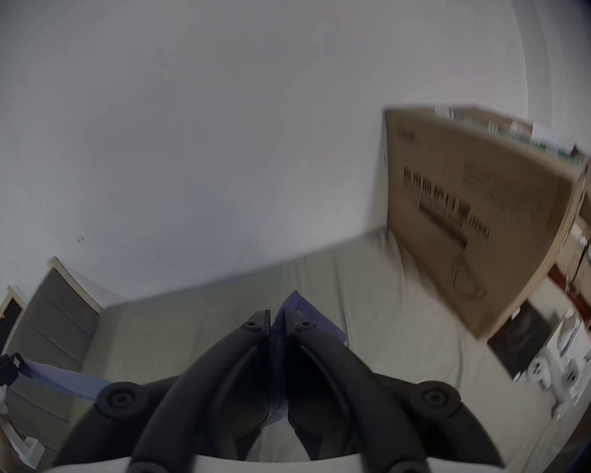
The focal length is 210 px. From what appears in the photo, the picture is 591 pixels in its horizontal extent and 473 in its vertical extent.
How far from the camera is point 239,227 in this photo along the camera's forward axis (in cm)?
73.3

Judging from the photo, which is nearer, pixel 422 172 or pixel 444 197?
pixel 444 197

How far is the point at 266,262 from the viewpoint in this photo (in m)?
0.841

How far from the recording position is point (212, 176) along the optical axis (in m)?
0.606

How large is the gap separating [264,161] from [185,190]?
10.48 inches

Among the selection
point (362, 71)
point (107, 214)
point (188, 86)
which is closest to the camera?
point (188, 86)

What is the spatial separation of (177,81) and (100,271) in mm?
851

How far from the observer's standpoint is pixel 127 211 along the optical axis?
23.03 inches

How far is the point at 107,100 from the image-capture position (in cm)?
36.9

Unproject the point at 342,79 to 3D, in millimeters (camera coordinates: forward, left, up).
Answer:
(522, -153, 463)

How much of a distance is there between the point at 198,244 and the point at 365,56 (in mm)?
855

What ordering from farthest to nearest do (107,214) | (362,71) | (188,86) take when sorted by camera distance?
(107,214) → (362,71) → (188,86)

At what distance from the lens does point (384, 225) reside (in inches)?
34.76

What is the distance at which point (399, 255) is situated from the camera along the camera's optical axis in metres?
0.738

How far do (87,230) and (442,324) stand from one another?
125.5cm

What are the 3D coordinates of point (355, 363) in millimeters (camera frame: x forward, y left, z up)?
(65, -22, -44)

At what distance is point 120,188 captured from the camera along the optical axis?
53.5cm

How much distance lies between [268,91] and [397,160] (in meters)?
0.477

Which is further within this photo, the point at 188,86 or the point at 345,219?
the point at 345,219

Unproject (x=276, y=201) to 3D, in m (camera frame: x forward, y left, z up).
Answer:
(0.710, 0.061, 0.118)

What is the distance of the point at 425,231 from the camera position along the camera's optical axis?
633 mm

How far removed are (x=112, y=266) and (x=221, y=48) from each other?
0.916 m
